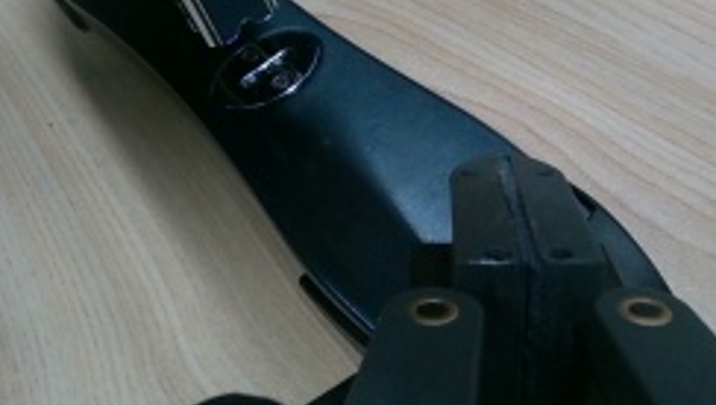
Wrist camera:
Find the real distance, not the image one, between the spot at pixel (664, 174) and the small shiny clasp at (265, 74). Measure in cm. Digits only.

9.4

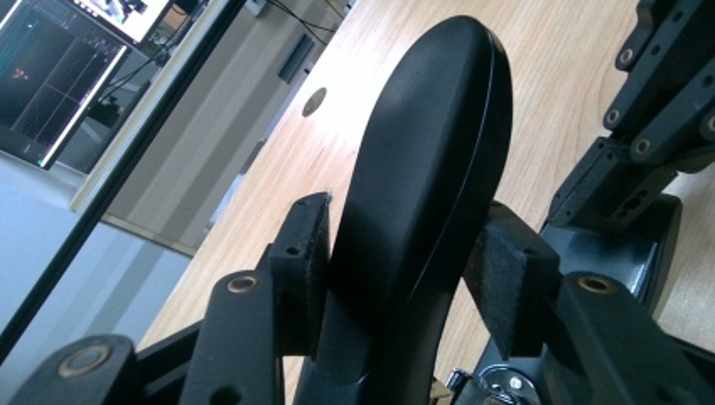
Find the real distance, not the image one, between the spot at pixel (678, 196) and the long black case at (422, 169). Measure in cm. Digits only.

14.7

